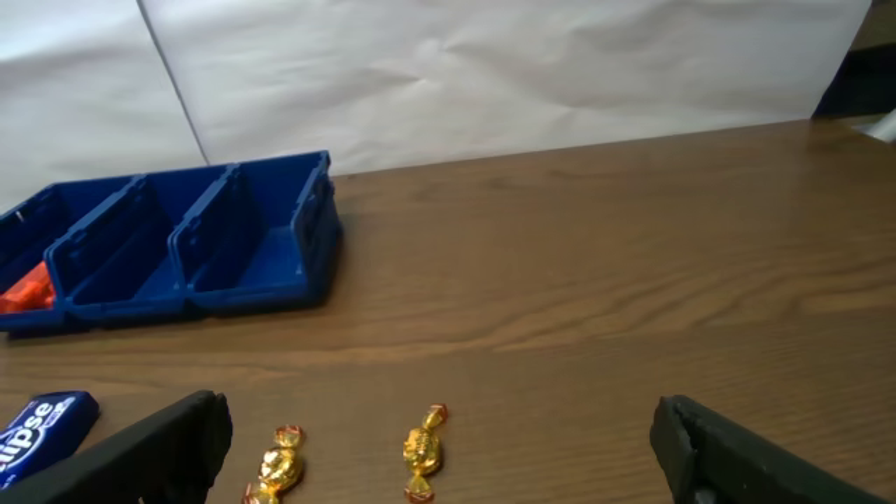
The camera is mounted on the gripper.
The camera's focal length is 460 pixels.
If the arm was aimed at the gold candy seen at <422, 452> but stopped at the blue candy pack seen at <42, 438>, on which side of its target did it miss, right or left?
left
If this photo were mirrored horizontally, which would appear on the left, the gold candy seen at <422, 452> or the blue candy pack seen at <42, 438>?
the gold candy
